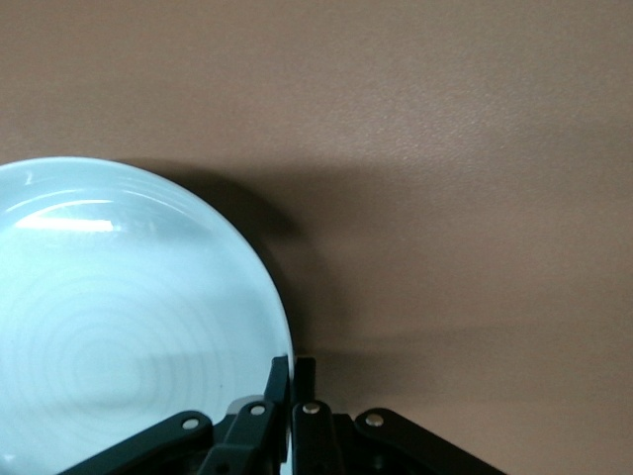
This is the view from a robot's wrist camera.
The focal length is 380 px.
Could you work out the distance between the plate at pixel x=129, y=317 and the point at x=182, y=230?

4.8 cm.

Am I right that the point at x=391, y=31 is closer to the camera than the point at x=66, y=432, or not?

Yes.

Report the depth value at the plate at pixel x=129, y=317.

17.0 cm.

